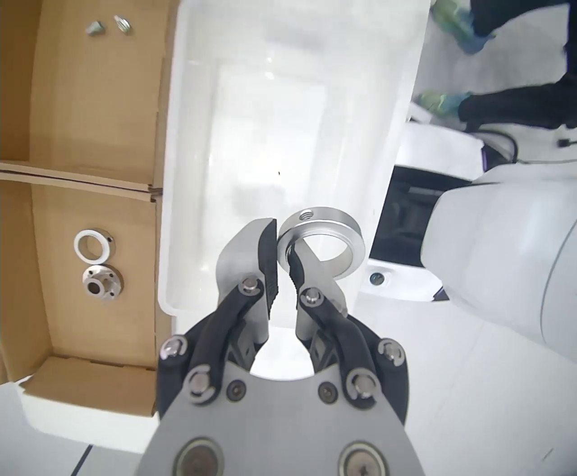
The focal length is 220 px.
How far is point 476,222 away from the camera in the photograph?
27.9cm

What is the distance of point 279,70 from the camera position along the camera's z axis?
25.9cm

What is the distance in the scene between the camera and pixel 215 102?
26.2 cm

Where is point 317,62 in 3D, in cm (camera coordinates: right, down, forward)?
(4.6, -22.3, 26.0)

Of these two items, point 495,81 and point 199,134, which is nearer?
point 199,134

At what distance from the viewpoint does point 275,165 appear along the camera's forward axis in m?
0.29

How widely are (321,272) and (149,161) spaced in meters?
0.28

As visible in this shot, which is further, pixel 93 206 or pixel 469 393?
pixel 469 393

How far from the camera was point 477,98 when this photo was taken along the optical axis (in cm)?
75.4

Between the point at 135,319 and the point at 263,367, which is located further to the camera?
the point at 263,367

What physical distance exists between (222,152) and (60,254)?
27.9 cm

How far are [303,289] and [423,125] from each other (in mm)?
755

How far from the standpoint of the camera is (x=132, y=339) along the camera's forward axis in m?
0.33

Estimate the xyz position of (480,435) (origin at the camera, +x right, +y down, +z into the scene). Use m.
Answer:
(1.724, 1.674, 1.618)

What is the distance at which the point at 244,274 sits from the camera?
94 millimetres

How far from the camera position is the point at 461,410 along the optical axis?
1.49 m

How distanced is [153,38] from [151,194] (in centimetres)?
19.7

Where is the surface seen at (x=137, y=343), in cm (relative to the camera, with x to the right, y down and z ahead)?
(-22.9, 16.3, 33.4)

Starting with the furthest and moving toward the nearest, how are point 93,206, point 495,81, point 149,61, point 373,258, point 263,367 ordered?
point 495,81 → point 373,258 → point 263,367 → point 93,206 → point 149,61

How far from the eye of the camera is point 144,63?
0.24 meters

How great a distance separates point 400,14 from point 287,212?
0.967ft

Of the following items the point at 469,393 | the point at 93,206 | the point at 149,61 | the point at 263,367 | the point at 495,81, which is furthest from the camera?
the point at 469,393

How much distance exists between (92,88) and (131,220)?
0.17m
